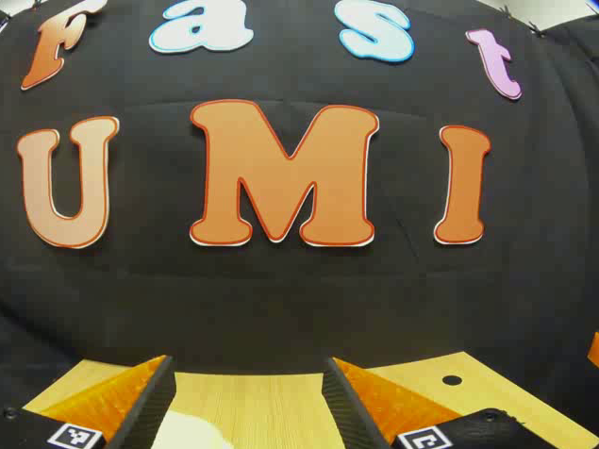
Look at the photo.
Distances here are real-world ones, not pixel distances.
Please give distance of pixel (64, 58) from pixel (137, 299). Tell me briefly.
Looks like 0.682 m.

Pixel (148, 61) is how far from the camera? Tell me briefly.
Roughly 0.482 m from the viewpoint.

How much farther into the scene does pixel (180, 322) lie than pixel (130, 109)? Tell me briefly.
0.077 m behind.

